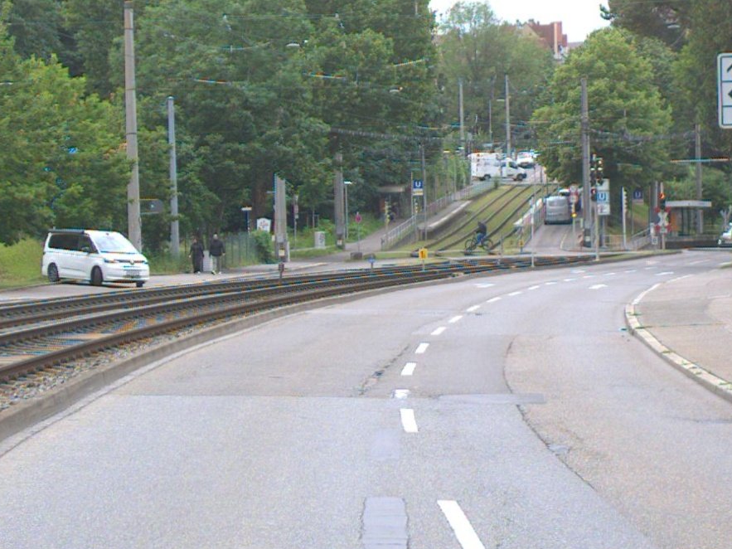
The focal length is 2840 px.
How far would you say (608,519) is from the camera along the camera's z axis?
15.9 metres

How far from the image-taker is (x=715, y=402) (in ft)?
90.6

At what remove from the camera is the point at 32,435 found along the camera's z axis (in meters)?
21.1

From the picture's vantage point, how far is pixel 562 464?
2002cm

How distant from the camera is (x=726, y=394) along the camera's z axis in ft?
95.8

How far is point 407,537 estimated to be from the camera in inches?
568

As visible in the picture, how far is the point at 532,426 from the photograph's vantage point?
953 inches

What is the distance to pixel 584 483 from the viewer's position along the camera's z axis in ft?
60.5

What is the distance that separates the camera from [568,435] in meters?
22.9
